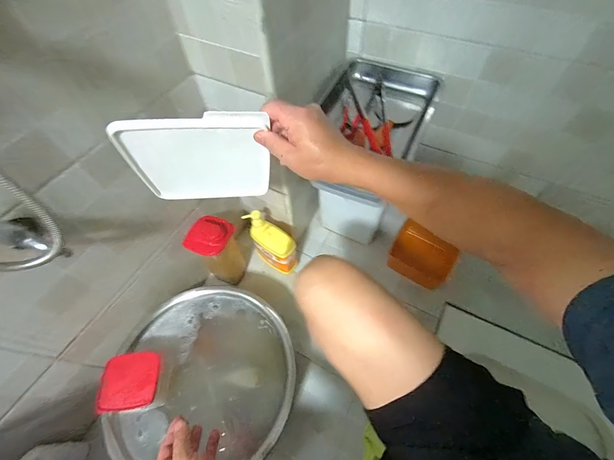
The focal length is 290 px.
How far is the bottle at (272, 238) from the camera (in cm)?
90.3
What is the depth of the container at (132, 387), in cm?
67.0
